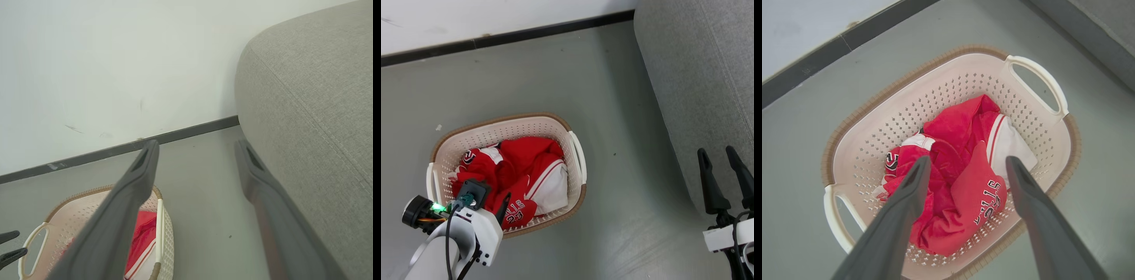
The z-distance from the camera to the basket at (934,62) is 25.6 cm.
Looking at the clothing at (957,125) and the spot at (874,198), the camera sits closer to the spot at (874,198).
The depth at the spot at (1030,146) is 31.1 cm.
